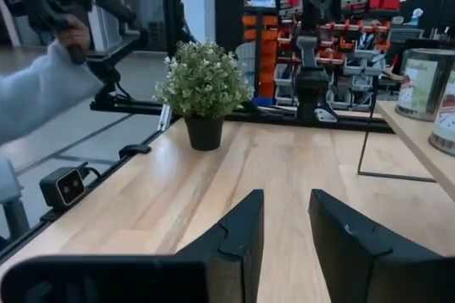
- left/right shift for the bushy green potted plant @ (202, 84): left: 12 cm
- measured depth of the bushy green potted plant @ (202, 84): 50 cm
